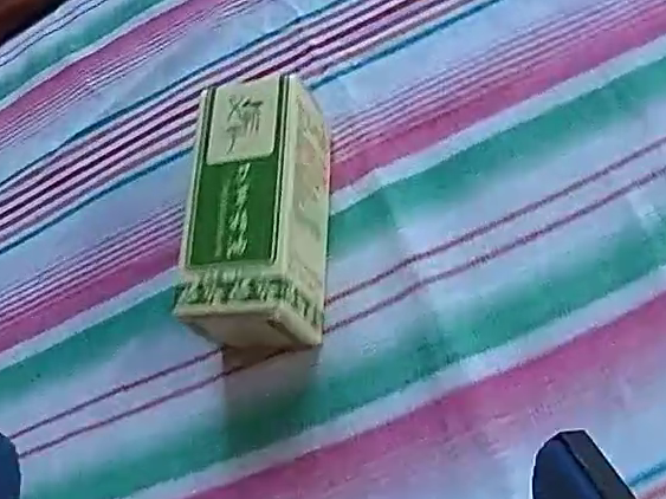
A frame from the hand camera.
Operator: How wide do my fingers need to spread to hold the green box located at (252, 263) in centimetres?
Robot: 3.8 centimetres
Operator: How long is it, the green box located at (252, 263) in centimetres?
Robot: 7.4 centimetres
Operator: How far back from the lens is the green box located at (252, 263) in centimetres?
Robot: 18.0 centimetres
